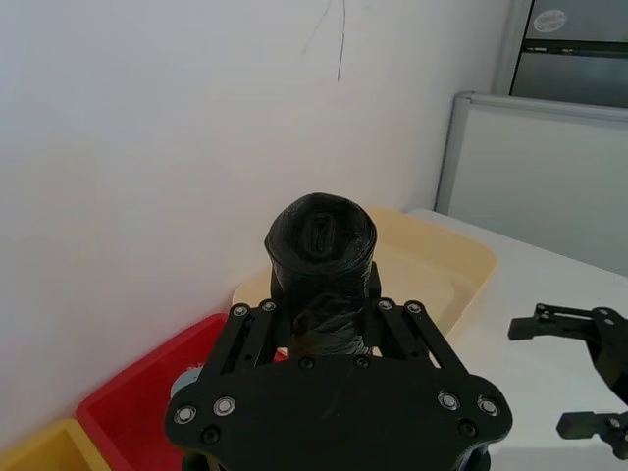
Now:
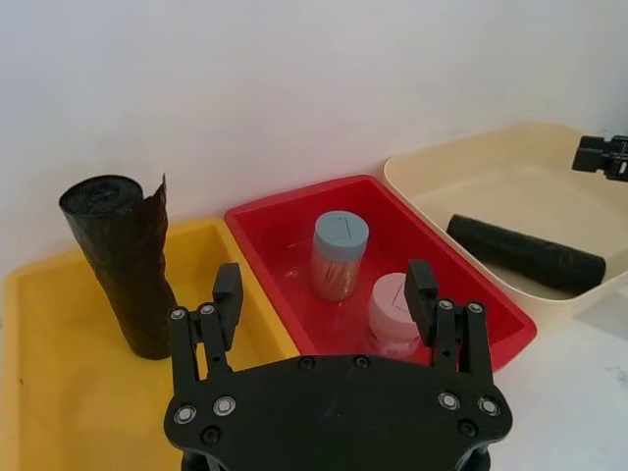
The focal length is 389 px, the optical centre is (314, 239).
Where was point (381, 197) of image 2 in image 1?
hidden
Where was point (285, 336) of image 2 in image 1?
out of view
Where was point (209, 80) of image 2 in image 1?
[20, 300]
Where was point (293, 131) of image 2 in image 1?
[130, 306]
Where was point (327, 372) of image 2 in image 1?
on the gripper
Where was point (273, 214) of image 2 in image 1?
[131, 387]
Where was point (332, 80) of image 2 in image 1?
[154, 252]
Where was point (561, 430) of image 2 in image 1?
out of view
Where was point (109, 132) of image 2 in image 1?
out of view
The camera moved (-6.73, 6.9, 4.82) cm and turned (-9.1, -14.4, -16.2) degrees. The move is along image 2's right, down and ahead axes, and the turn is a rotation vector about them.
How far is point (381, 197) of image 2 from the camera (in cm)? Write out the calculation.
In image 1: hidden, so can't triangulate
Depth by eye ≈ 43.0 cm
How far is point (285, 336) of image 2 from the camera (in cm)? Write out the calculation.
In image 1: out of view, so can't triangulate
Depth by eye ≈ 28.4 cm
